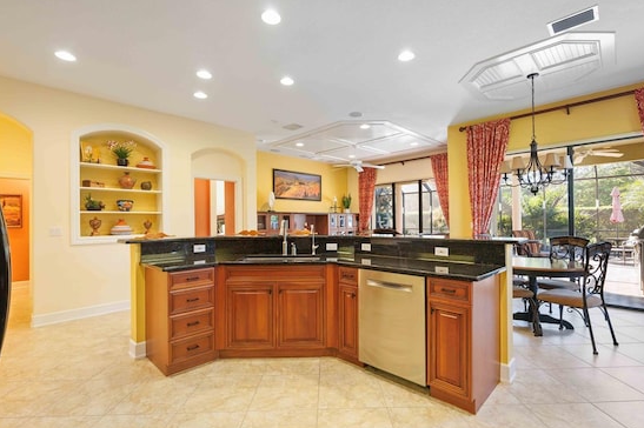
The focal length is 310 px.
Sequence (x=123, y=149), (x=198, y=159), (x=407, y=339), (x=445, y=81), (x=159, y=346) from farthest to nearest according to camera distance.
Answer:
(x=198, y=159) → (x=123, y=149) → (x=445, y=81) → (x=159, y=346) → (x=407, y=339)

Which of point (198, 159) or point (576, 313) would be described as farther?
point (198, 159)

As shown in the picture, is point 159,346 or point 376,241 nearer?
point 159,346

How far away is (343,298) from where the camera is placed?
2.75 meters

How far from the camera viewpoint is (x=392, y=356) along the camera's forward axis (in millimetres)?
2355

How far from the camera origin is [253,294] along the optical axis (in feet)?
9.30

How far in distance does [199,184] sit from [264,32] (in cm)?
497

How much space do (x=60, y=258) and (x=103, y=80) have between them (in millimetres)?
2388

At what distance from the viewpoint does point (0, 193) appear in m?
6.27

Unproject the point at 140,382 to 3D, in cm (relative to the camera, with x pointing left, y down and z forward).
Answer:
(145, 136, 251)

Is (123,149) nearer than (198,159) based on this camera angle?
Yes

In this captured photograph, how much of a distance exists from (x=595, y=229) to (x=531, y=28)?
4362 mm

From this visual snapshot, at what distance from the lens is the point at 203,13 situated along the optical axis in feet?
8.70

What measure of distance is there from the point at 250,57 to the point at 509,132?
13.9 ft

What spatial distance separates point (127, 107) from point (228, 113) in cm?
144

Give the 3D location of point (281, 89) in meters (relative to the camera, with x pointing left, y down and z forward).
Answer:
(0.52, -1.66, 4.20)

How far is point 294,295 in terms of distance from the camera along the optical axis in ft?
9.26

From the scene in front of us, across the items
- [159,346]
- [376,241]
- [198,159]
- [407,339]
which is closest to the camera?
[407,339]

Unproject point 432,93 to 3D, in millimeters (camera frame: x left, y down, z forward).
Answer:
(-1534, -1657, 4208)

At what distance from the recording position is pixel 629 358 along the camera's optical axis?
265 cm

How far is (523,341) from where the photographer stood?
10.2 feet

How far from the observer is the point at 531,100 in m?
4.43

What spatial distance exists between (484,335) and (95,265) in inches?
196
